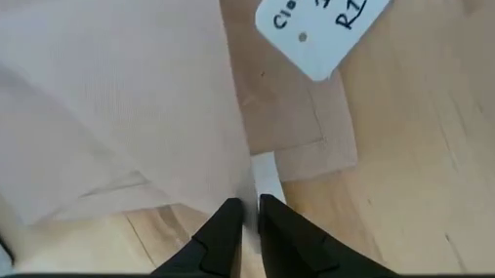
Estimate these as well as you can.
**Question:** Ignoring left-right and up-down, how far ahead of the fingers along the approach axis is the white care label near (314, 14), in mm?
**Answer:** Roughly 30 mm.

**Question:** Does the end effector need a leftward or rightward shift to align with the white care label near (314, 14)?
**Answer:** Right.

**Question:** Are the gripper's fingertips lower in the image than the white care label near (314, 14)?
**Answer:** Yes.

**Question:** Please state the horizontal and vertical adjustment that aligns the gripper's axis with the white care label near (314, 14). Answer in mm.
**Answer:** 24 mm right and 66 mm up.

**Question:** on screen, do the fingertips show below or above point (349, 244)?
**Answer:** Above.

